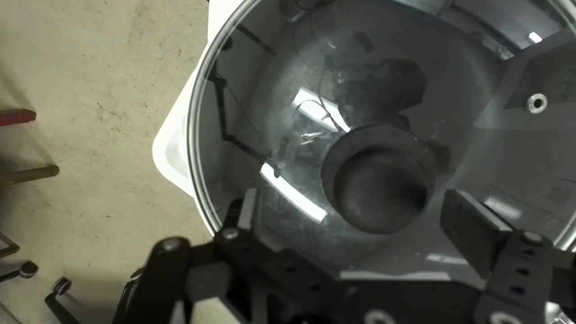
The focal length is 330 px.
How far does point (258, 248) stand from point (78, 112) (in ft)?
4.72

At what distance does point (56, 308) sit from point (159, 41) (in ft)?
4.38

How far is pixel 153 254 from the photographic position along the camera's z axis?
10.3cm

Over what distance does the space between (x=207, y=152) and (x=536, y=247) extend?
0.22 metres

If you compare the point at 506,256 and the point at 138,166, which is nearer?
the point at 506,256

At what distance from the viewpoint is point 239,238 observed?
0.370 feet

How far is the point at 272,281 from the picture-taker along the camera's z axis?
88mm

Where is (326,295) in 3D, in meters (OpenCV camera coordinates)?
(0.009, 0.033, 0.082)

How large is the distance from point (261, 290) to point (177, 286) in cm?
2.3

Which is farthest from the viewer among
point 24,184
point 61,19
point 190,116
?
point 24,184

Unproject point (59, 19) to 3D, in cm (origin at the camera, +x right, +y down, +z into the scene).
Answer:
(-81.7, -51.3, 117.9)

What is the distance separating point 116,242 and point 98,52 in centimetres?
78.9

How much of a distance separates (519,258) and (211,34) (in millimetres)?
314

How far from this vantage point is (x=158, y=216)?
1.36m

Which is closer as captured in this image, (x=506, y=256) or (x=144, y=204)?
(x=506, y=256)

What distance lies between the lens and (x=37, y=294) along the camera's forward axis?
162.6 cm

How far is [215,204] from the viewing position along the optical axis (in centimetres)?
27.1

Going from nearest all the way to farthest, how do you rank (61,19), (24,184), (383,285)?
(383,285) → (61,19) → (24,184)

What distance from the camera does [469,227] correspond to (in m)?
0.14

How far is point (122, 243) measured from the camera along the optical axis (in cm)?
143.3

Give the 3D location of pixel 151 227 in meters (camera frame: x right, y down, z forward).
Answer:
(-0.575, 0.270, 1.384)

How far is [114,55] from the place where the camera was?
1187 mm
